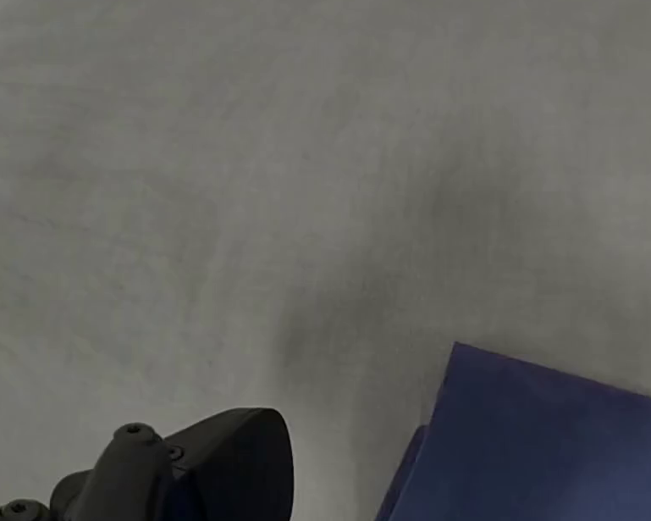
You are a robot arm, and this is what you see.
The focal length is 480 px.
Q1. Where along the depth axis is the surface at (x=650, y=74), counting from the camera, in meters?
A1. 0.205 meters.

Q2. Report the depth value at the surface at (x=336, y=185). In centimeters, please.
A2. 20.9 centimeters.

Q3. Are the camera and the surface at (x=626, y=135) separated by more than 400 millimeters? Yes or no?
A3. No.

